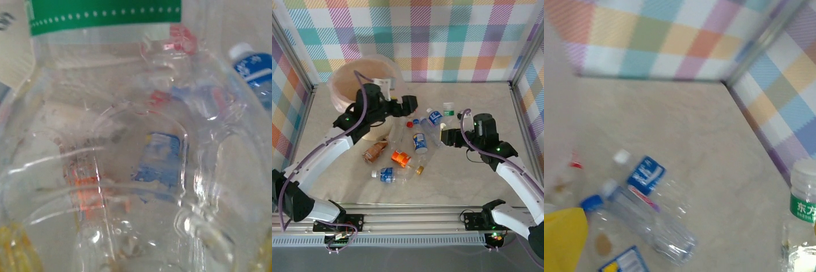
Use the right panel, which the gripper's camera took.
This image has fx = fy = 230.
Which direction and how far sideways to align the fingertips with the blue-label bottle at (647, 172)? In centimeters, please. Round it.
Left by 9 cm
